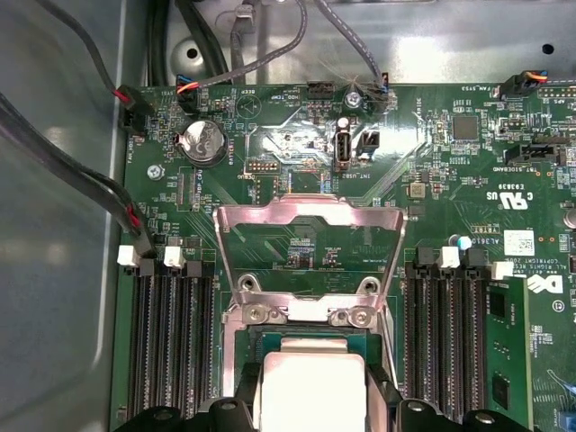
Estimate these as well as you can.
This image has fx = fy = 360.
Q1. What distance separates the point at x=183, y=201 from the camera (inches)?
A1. I'd say 6.7 inches.

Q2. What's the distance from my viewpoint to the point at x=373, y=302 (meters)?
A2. Approximately 0.158 meters.

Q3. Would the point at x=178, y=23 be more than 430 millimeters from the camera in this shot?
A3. Nope

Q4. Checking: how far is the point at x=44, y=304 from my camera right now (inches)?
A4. The point at x=44, y=304 sits about 5.0 inches away.

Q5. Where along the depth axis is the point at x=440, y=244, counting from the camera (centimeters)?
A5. It's 16.1 centimeters away.

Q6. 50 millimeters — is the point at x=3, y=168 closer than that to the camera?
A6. Nope

